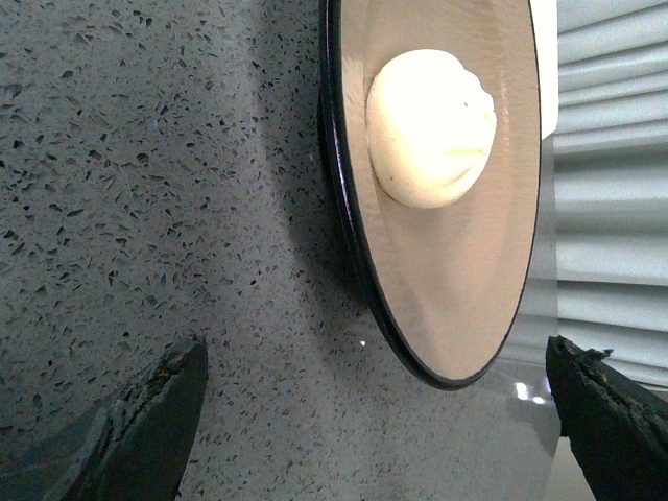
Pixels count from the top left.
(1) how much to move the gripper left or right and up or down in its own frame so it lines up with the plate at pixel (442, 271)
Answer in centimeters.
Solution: right by 4.4 centimetres, down by 3.9 centimetres
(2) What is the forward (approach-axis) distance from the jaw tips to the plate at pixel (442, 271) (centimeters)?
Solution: 9.6 centimetres
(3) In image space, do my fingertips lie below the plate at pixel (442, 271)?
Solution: yes
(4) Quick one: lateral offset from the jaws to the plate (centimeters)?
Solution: right by 4.4 centimetres
